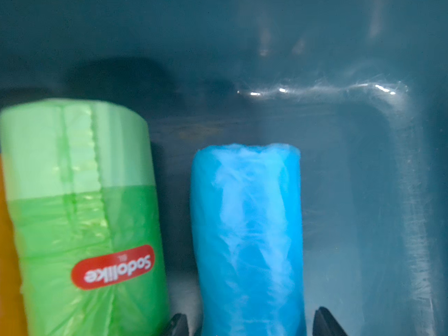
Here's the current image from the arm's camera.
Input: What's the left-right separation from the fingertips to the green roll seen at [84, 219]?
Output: 0.05 m to the left.
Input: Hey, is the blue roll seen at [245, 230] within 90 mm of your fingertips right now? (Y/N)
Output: Y.
